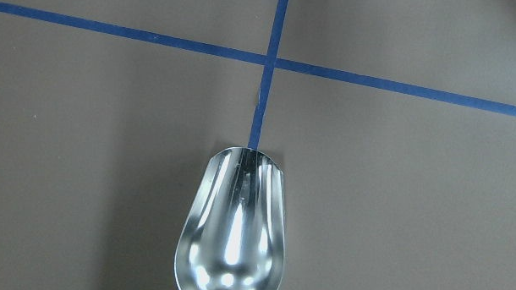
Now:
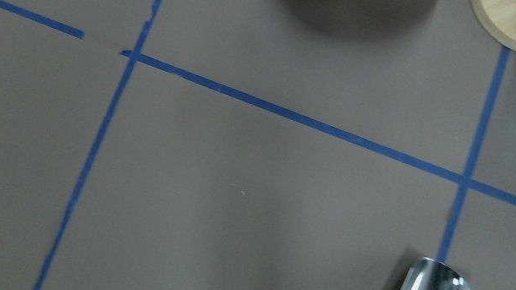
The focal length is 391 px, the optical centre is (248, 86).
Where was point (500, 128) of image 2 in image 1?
[301, 0]
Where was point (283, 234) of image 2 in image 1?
[86, 150]
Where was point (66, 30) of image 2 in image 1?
out of view
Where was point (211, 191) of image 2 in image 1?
[0, 119]
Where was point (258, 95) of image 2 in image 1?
[38, 4]
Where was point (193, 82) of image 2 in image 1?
out of view
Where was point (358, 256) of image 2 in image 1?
[167, 159]
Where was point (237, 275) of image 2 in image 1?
[42, 202]
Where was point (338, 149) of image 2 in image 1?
[134, 49]
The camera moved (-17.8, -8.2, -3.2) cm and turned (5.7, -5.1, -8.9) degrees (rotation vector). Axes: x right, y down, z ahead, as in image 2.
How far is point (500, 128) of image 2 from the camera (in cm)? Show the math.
In image 1: (301, 0)
Lens distortion: small
With the camera's turn undone = (301, 0) rotated by (-5.7, 5.1, 8.9) degrees = (346, 51)
Shift in x = 346 - 500 = -154 px
Pixels from centre = 346 - 248 = 98 px
Depth = (focal length * move right - pixels from centre * move ahead) / shift = (391 * (-17.8) - 98 * (-3.2)) / (-154) = (-6959.8 - (-313.6)) / (-154) = -6646.2 / (-154) = 43.2 cm
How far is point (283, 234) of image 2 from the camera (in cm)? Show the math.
In image 1: (86, 150)
Lens distortion: small
With the camera's turn undone = (86, 150) rotated by (-5.7, 5.1, 8.9) degrees = (112, 165)
Shift in x = 112 - 283 = -171 px
Pixels from centre = 112 - 248 = -136 px
Depth = (focal length * move right - pixels from centre * move ahead) / shift = (391 * (-17.8) - (-136) * (-3.2)) / (-171) = (-6959.8 - 435.2) / (-171) = -7395 / (-171) = 43.2 cm
